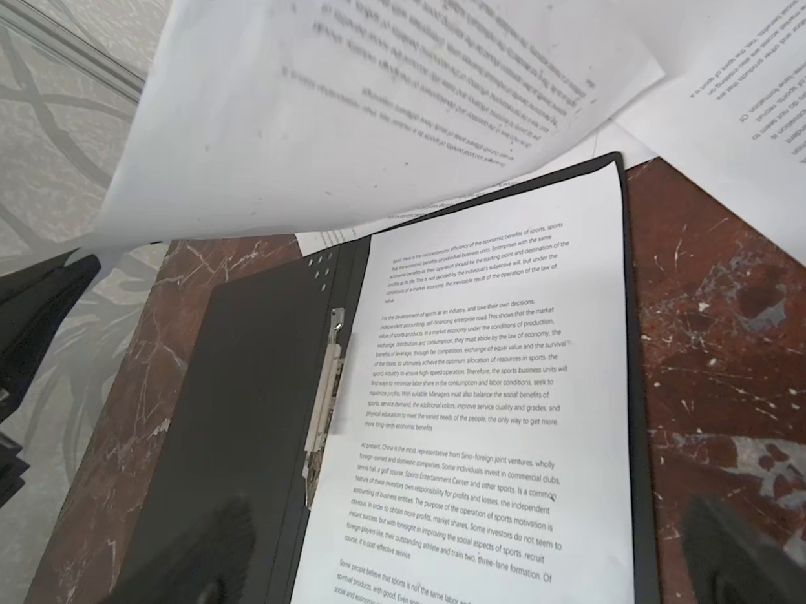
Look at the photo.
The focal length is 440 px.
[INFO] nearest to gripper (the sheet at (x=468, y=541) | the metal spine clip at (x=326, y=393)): the sheet
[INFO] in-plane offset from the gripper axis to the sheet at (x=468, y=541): 0.5 cm to the right / 13.6 cm down
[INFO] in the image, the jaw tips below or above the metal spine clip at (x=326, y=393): below
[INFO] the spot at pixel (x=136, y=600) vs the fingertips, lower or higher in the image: lower
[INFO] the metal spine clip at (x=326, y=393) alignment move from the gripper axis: 9.3 cm to the left / 12.5 cm down
